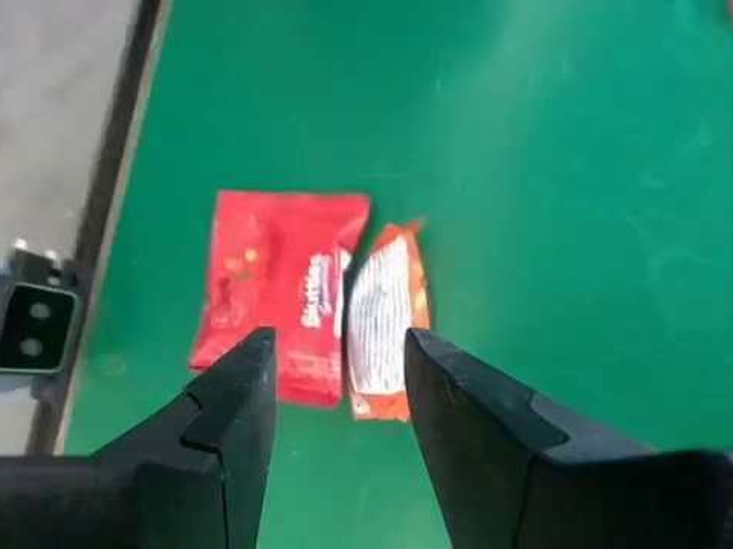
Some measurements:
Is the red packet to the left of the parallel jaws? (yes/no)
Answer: Yes
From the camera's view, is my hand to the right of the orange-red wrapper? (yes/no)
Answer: No
